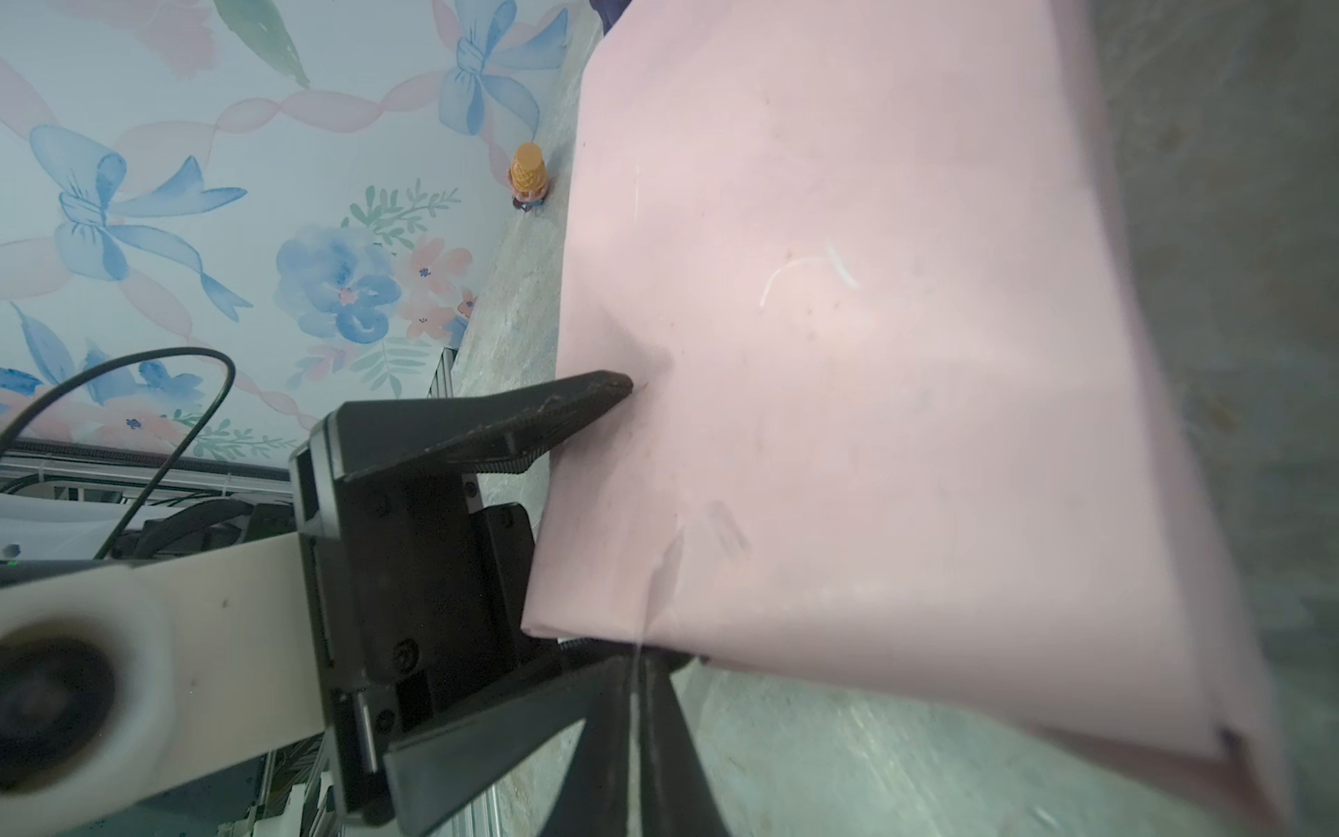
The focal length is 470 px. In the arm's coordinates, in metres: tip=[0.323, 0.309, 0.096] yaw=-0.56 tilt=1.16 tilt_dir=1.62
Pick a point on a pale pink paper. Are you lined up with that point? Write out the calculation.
Pale pink paper: at (886, 492)
Where the gripper would land if lowered straight down: (646, 684)
Error right in the picture ≈ 0.057 m
Error up in the picture ≈ 0.025 m
Picture right, in the arm's axes = (cos(yaw), sin(yaw)) = (cos(-0.56), sin(-0.56)) = (0.847, -0.531)
Picture up, in the arm's axes = (-sin(yaw), cos(yaw)) = (0.531, 0.847)
Move = error right · picture right + error up · picture up = 0.057 · (0.847, -0.531) + 0.025 · (0.531, 0.847) = (0.062, -0.009) m
Goal = tip + move = (0.323, 0.309) + (0.062, -0.009) = (0.385, 0.300) m
Distance to move = √(0.062² + (-0.009)²) = 0.063 m
Lined up (within 0.02 m)? 0.063 ≥ 0.02, so no
